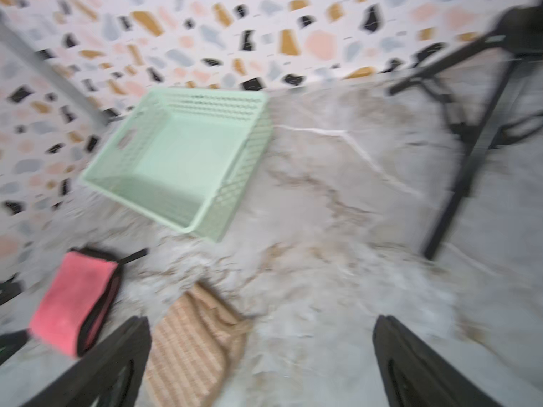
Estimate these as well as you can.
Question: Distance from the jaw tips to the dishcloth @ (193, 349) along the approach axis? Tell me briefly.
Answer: Around 0.141 m to go.

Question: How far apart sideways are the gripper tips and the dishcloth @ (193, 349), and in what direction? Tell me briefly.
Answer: My estimate is 0.097 m left.

